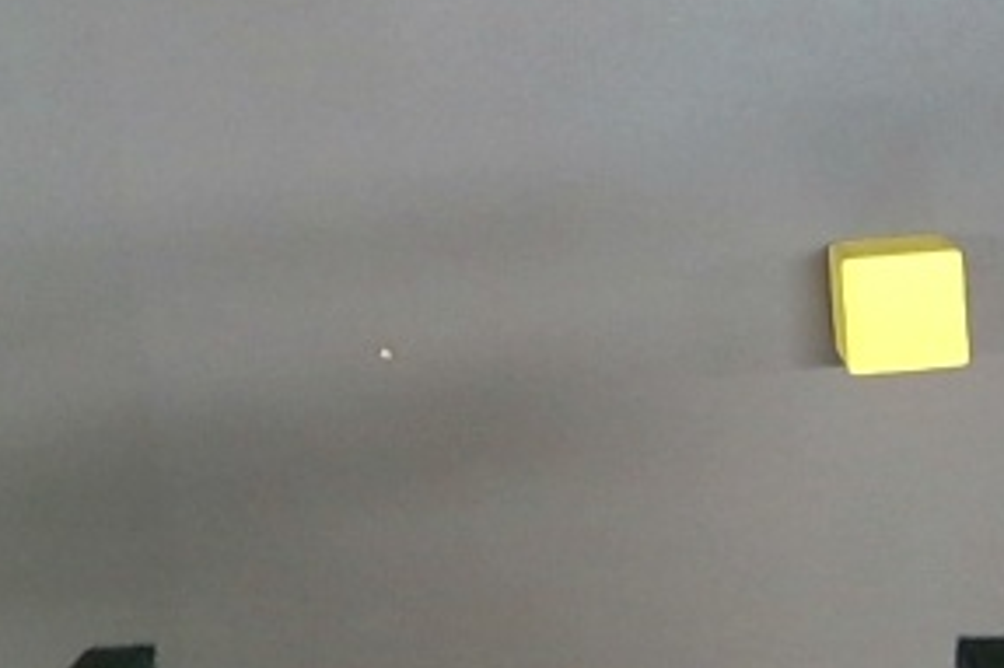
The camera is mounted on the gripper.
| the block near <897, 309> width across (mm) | 55 |
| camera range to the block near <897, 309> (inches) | 21.7 |
